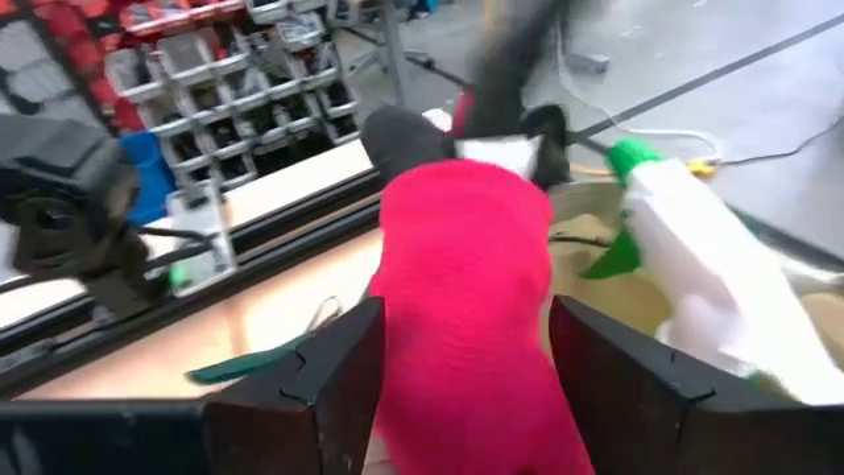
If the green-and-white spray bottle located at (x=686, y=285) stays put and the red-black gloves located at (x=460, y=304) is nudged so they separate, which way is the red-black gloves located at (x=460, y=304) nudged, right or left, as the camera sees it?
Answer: left
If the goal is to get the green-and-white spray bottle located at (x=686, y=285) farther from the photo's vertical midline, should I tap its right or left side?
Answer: left
